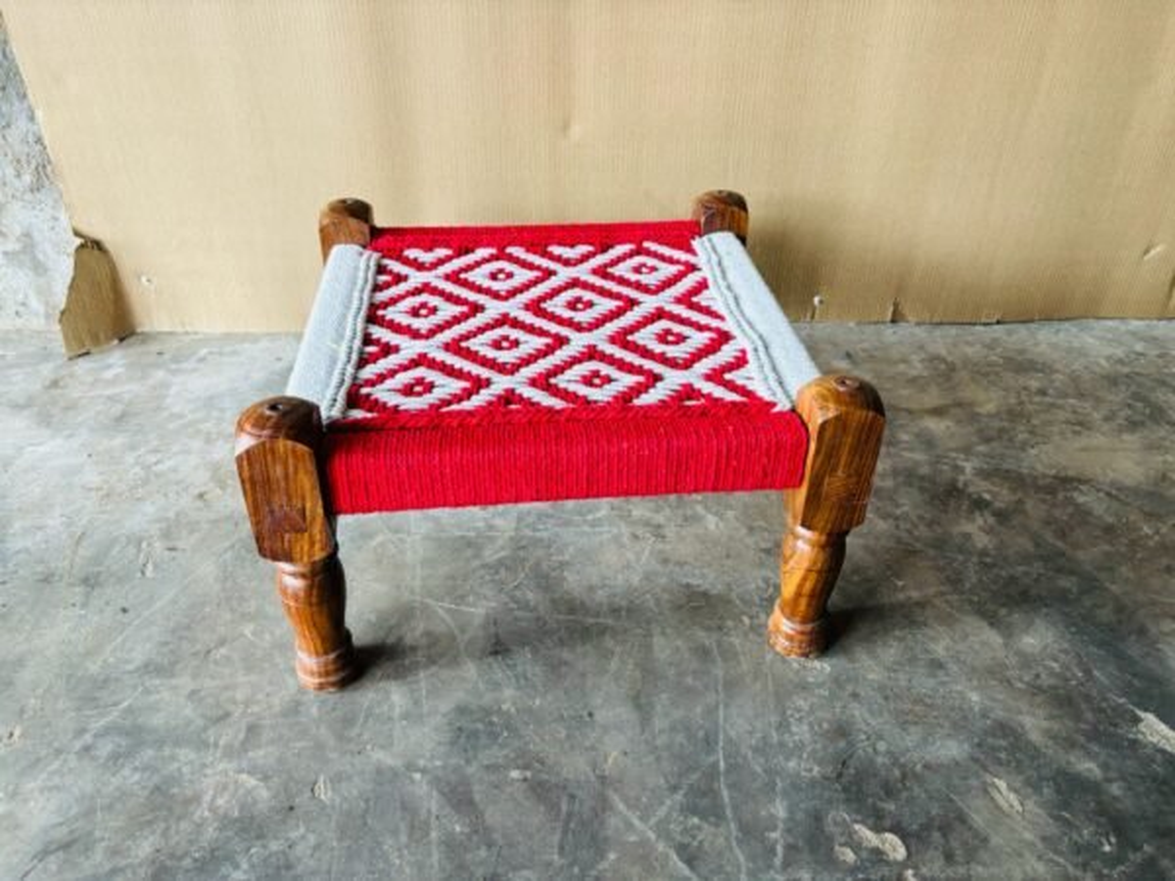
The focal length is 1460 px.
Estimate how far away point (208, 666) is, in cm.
125.7
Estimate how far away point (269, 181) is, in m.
1.663
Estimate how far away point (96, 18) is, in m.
1.551
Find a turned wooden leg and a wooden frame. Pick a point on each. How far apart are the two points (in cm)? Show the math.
Turned wooden leg: pixel (296, 531), depth ≈ 113.7 cm
Wooden frame: pixel (314, 519), depth ≈ 113.2 cm
Gap across the image ≈ 1.7 cm
Depth gap = 113.7 − 113.2 = 0.5 cm
Distance = √(gap across the image² + depth gap²) = √(1.7² + 0.5²) = 1.8 cm
